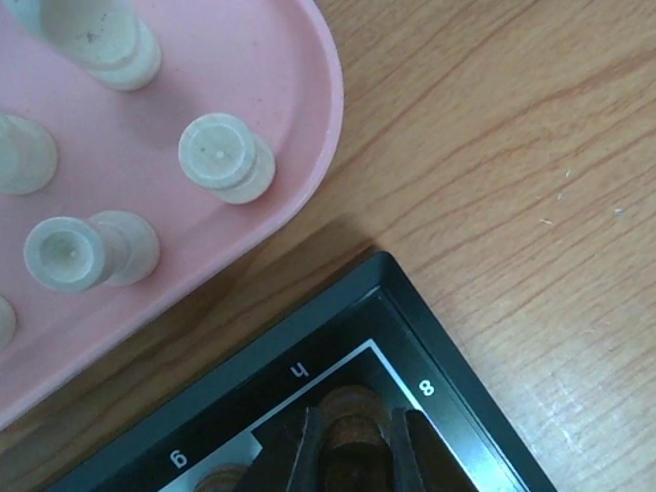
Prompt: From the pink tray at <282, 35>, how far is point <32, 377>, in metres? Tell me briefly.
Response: As the crow flies, the pink tray at <282, 35> to point <32, 377> is 0.094 metres.

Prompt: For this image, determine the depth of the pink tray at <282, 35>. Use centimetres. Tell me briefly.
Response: The pink tray at <282, 35> lies at roughly 11.9 centimetres from the camera.

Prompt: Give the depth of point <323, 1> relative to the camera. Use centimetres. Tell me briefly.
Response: Point <323, 1> is at a depth of 12.3 centimetres.

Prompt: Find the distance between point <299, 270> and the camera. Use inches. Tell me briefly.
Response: Relative to the camera, point <299, 270> sits at a depth of 5.0 inches.

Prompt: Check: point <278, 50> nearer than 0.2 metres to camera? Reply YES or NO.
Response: YES.

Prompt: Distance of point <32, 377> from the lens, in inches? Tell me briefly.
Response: From the viewpoint of this photo, point <32, 377> is 4.5 inches away.

